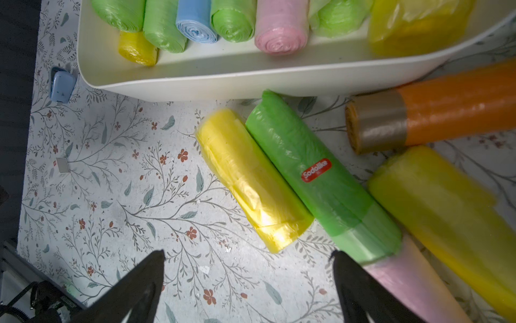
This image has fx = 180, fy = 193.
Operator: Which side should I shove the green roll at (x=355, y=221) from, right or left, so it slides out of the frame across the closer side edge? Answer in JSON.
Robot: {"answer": "left"}
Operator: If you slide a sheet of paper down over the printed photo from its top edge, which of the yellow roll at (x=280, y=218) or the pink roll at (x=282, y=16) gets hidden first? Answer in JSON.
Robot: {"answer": "the pink roll"}
